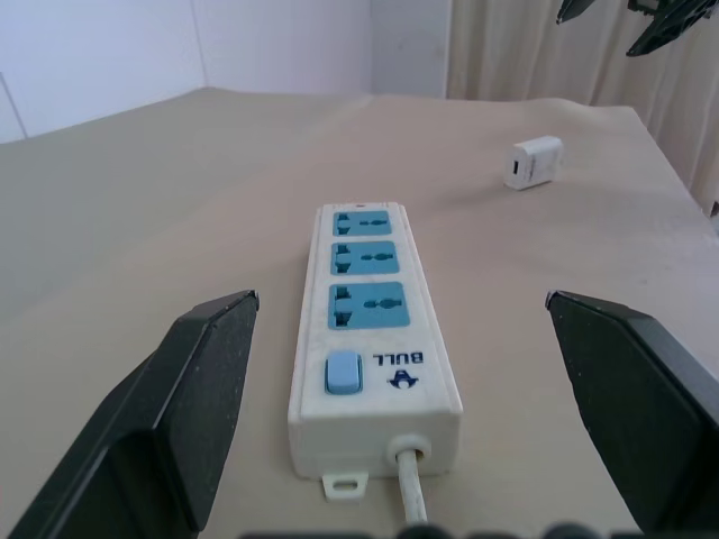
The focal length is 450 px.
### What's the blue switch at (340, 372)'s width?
About 0.012 m.

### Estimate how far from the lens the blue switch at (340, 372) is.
0.147 m, roughly.

